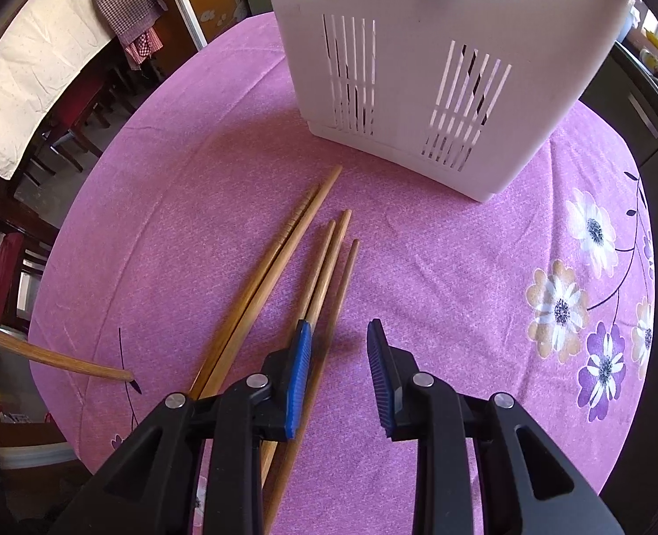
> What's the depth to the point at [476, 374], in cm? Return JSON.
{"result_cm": 12.0}
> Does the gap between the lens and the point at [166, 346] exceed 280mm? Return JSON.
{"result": false}
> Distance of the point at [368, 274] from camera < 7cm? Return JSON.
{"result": false}
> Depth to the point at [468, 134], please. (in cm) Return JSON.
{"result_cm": 10.3}
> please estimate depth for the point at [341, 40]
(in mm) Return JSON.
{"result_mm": 85}
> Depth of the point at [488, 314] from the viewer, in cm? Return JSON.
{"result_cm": 12.7}
